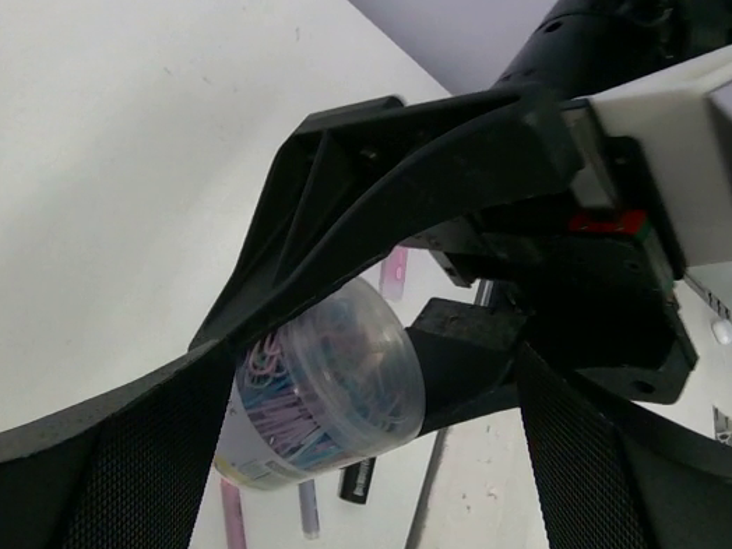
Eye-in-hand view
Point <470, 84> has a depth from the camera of 31.2in.
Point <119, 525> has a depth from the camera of 3.6in.
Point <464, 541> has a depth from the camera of 19.8in.
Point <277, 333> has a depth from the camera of 6.0in.
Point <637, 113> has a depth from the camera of 4.6in.
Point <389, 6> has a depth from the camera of 29.2in.
